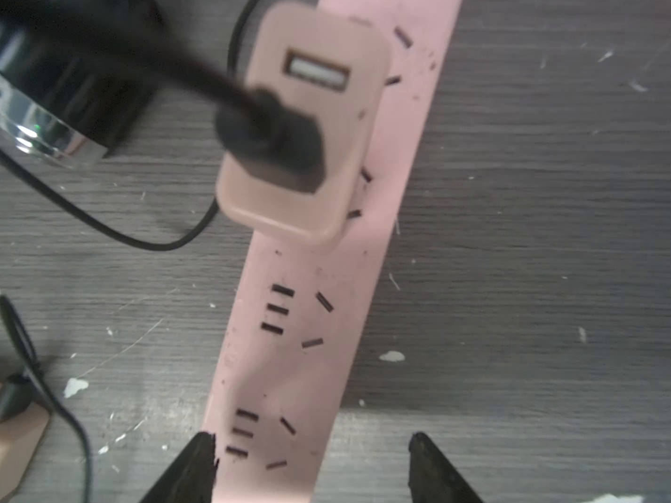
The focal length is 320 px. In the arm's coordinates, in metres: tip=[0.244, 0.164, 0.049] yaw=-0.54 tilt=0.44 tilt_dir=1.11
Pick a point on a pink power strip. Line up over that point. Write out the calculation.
Pink power strip: at (312, 324)
Where the gripper would land: (325, 440)
Error right in the picture ≈ -0.004 m
Error up in the picture ≈ 0.035 m
Picture right, in the arm's axes = (cos(yaw), sin(yaw)) = (cos(-0.54), sin(-0.54)) = (0.858, -0.514)
Picture up, in the arm's axes = (-sin(yaw), cos(yaw)) = (0.514, 0.858)
Move = error right · picture right + error up · picture up = -0.004 · (0.858, -0.514) + 0.035 · (0.514, 0.858) = (0.015, 0.032) m
Target = tip + move = (0.244, 0.164) + (0.015, 0.032) = (0.259, 0.196) m
Length of the move = √(0.015² + 0.032²) = 0.035 m
Already lined up (within 0.02 m)? 0.035 ≥ 0.02, so no
